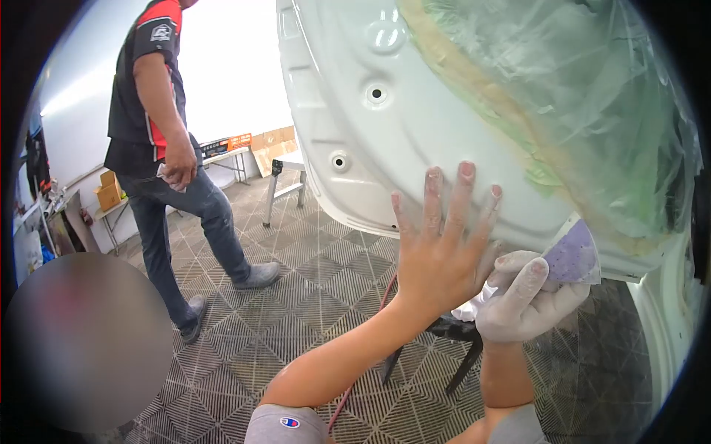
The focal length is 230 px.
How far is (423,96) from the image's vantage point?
0.16 m

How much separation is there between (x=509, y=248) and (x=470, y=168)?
9.8 centimetres

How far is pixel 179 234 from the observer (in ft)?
4.96

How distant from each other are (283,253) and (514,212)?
1.33m

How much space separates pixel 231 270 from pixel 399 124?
3.314ft

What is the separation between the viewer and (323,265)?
49.65 inches

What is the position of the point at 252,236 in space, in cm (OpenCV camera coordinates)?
(-81.1, 6.9, 149.9)

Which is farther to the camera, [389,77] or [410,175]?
[410,175]

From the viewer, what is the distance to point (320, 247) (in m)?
1.42

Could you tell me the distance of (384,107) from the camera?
17.8cm

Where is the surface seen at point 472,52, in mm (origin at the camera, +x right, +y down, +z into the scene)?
(83, -135, 121)

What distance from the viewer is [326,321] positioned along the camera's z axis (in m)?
0.92

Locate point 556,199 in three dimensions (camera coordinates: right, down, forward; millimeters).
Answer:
(187, -27, 162)

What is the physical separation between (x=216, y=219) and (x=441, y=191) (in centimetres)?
82.3

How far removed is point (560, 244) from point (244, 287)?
1.24m

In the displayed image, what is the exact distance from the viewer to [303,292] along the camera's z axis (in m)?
1.07

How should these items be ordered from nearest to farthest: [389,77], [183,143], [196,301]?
1. [389,77]
2. [183,143]
3. [196,301]

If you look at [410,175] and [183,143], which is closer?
[410,175]

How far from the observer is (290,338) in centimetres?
83.0

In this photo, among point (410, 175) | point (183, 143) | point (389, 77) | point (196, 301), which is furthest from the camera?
point (196, 301)

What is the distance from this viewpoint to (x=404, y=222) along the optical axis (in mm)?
222

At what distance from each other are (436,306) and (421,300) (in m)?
0.02
